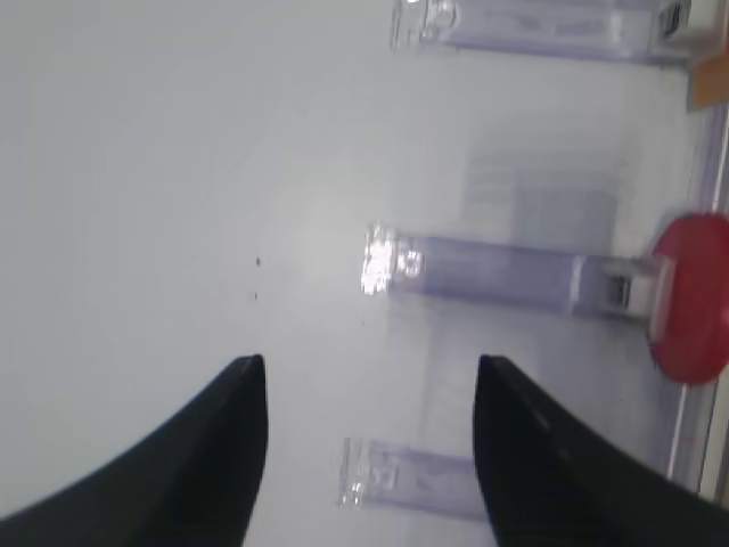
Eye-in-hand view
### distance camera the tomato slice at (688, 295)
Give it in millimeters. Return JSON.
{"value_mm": 246}

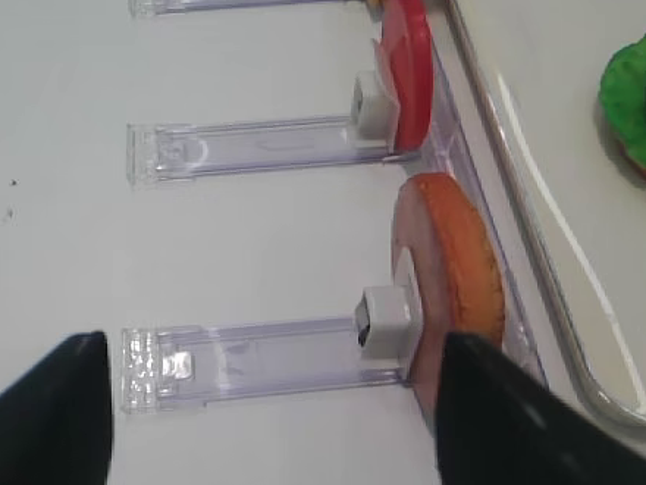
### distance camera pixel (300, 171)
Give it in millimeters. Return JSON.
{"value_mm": 396}

